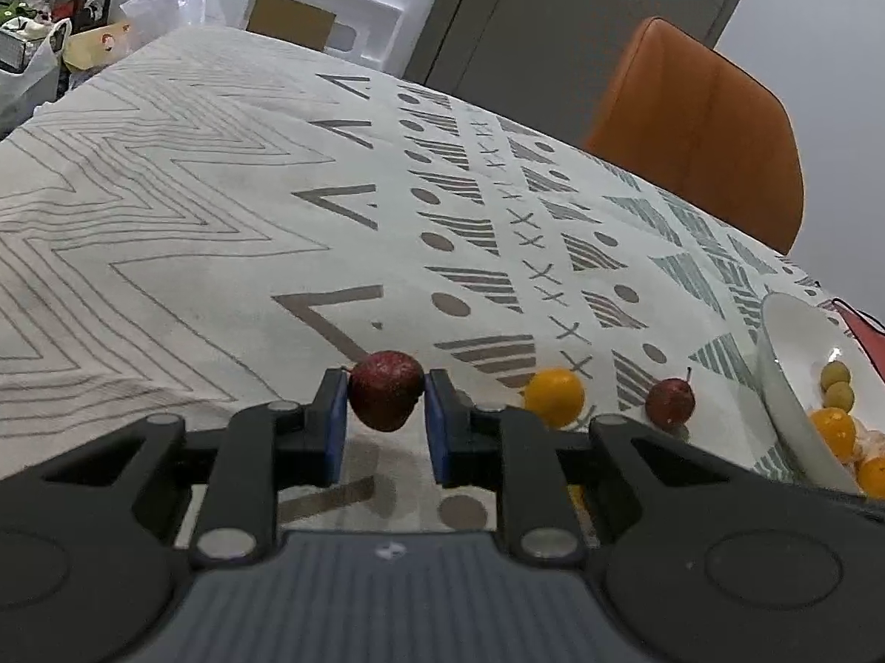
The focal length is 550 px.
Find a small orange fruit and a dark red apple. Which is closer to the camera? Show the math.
Small orange fruit: at (832, 424), depth ≈ 22.7 cm
Dark red apple: at (388, 380), depth ≈ 13.8 cm
Depths: 13.8 < 22.7
Answer: dark red apple
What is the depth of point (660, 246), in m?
0.38
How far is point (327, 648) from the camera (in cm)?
4.3
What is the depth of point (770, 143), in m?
0.74
